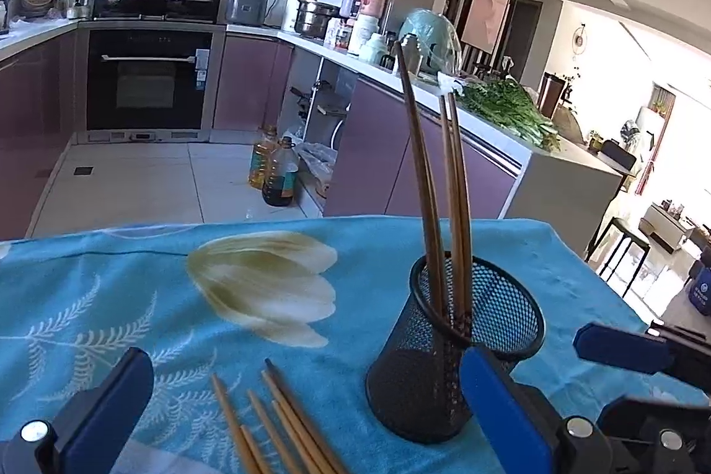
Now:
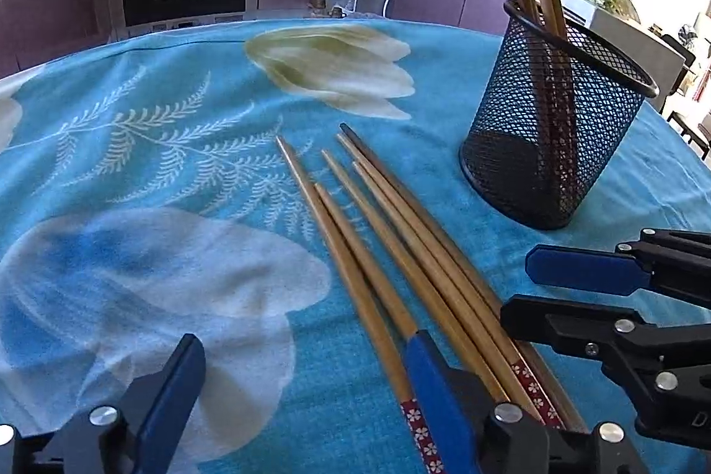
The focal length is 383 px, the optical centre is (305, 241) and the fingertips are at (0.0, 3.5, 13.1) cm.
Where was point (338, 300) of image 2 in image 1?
out of view
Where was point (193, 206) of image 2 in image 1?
[147, 438]
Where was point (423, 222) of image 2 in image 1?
[324, 456]
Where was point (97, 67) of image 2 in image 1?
[57, 266]
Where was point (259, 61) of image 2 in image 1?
[199, 281]
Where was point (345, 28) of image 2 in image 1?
[278, 237]
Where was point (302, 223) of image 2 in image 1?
[230, 458]
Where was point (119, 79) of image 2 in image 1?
[78, 291]
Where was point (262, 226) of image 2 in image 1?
[200, 459]
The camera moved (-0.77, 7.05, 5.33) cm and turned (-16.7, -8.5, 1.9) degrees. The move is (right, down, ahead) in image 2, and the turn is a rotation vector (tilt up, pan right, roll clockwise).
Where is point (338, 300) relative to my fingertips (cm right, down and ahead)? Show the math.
In image 1: out of view, so can't triangulate
Depth ~ 14.2 cm
Right of the camera = (x - centre x) * depth / focal length = (338 - 305) * 14.2 / 383 = 1.2 cm
Down from the camera = (y - centre y) * depth / focal length = (300 - 241) * 14.2 / 383 = 2.2 cm
From the fingertips = (right, down, depth) - fingertips = (1.2, 2.2, 14.2) - (0.0, 3.5, 13.1) = (1.2, -1.3, 1.1) cm
Would closing now pinch that exact spot? maybe
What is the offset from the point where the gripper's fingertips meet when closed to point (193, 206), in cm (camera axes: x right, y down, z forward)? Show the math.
In image 1: (147, 438)
Lens distortion: too large to triangulate
Depth ~ 16.4 cm
Right of the camera ~ -5.0 cm
Down from the camera ~ -1.5 cm
From the fingertips = (right, down, depth) - fingertips = (-5.0, -1.5, 16.4) - (0.0, 3.5, 13.1) = (-5.0, -5.0, 3.3) cm
Would closing now pinch that exact spot? no
